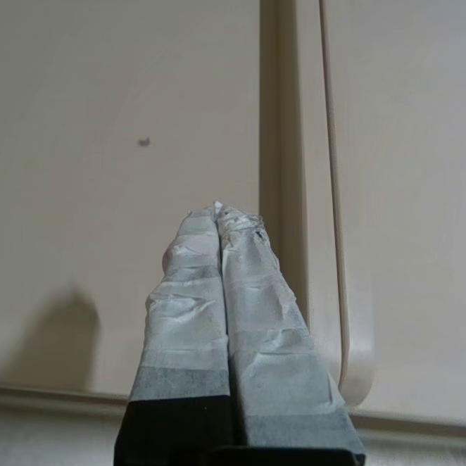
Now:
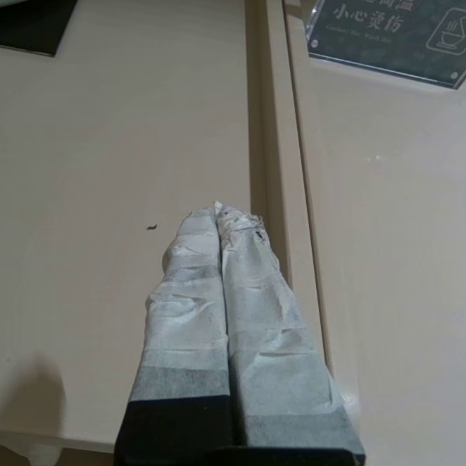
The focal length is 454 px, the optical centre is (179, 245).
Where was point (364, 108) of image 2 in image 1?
out of view
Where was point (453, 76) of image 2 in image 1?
out of view
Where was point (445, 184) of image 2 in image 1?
out of view
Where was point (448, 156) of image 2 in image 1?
out of view
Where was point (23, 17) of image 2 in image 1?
out of view
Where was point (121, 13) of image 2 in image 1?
out of view
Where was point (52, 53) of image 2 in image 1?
out of view
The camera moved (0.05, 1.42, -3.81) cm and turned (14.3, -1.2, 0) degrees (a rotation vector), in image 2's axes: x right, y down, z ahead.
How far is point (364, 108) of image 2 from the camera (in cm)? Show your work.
Same point in image 1: out of view, so can't triangulate
Estimated depth: about 37.0 cm
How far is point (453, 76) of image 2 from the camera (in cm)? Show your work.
Same point in image 1: out of view, so can't triangulate
Estimated depth: about 39.4 cm
